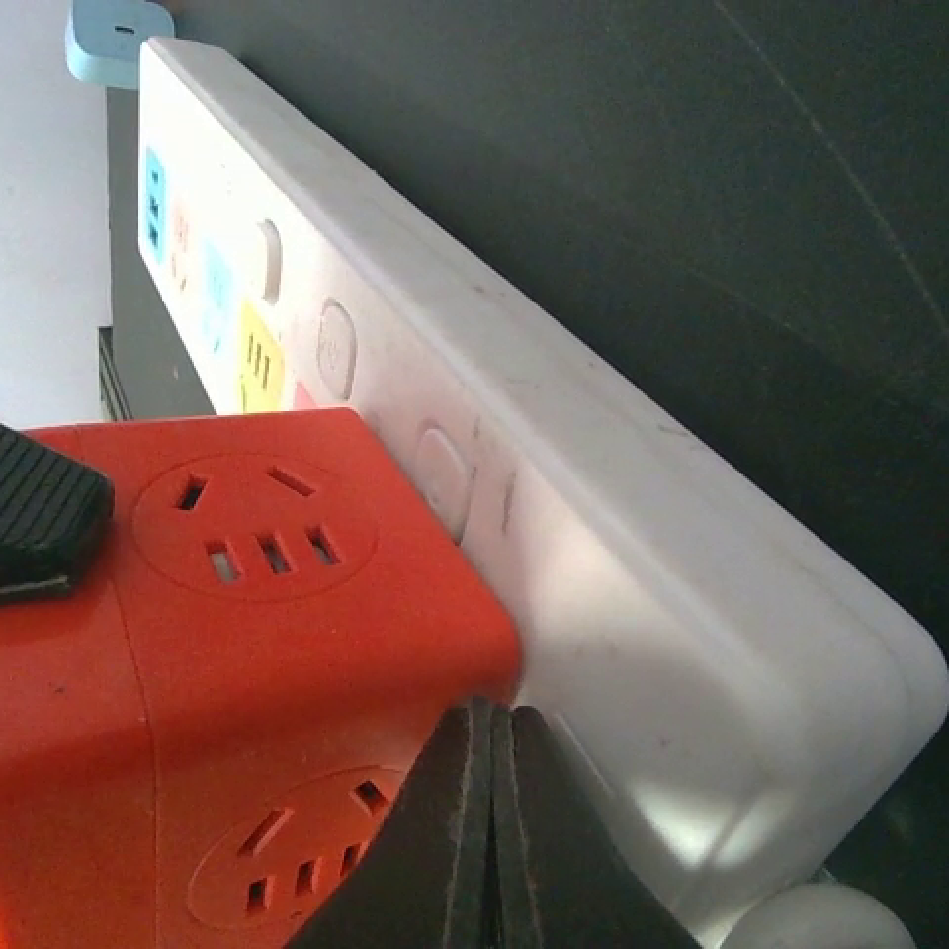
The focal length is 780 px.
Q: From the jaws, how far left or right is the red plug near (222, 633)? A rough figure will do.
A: 3 cm to the left
